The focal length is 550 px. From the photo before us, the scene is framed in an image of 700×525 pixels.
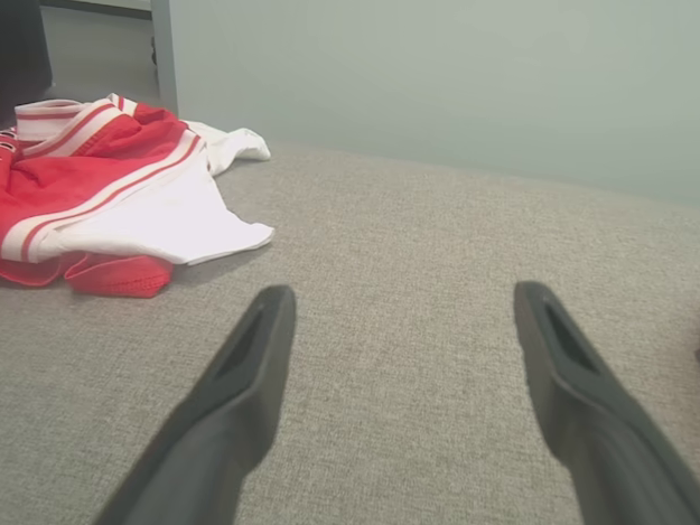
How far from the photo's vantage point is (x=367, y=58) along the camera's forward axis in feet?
2.509

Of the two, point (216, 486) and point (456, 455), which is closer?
point (216, 486)

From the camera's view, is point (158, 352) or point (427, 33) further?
point (427, 33)

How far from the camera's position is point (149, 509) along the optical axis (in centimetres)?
6.4

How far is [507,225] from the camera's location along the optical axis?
0.400m

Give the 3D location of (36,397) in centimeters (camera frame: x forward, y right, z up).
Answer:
(25.5, -13.7, -6.0)

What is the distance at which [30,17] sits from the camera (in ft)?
5.124

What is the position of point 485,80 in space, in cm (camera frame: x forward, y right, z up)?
(74.3, 18.6, 25.2)

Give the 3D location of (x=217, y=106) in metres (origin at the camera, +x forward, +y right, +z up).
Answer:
(0.856, -0.199, 0.235)

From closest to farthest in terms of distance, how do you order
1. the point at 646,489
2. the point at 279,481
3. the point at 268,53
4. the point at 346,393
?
the point at 646,489, the point at 279,481, the point at 346,393, the point at 268,53

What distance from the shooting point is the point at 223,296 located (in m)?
0.312

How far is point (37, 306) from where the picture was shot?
304 mm

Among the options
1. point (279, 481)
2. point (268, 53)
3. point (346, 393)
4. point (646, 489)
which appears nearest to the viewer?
point (646, 489)

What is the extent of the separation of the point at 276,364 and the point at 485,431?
18.0cm

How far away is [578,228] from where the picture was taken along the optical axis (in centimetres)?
40.1

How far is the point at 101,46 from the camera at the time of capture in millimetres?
2301

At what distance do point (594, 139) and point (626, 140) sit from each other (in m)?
0.046

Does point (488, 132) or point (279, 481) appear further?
point (488, 132)

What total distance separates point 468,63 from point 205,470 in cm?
75.2

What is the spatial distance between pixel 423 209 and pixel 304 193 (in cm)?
9.3

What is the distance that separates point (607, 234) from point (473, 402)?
0.217 metres

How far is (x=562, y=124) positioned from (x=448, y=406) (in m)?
0.617

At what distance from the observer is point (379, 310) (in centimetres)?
30.3
